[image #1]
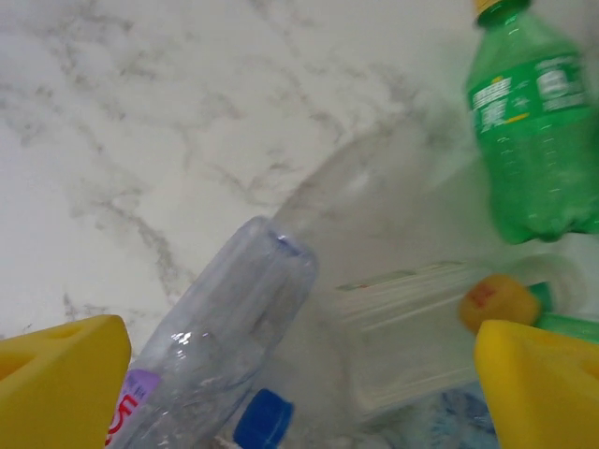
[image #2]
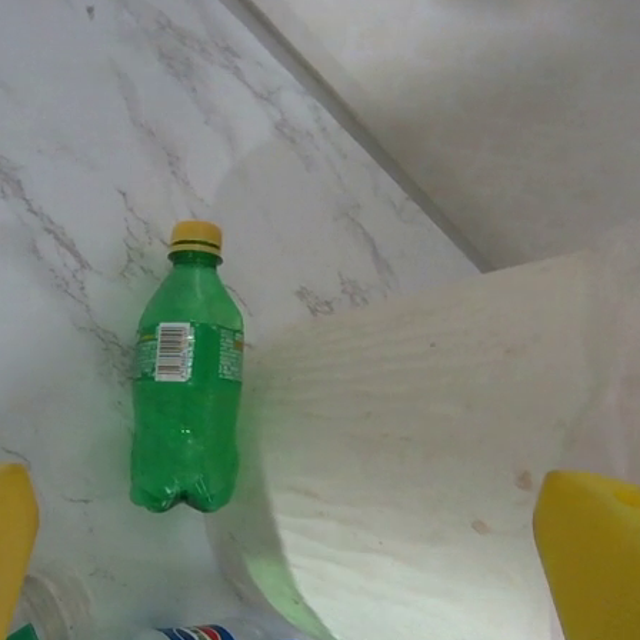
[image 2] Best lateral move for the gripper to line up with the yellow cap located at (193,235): left.
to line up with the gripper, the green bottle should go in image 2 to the right.
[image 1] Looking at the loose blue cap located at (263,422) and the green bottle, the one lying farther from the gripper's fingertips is the green bottle.
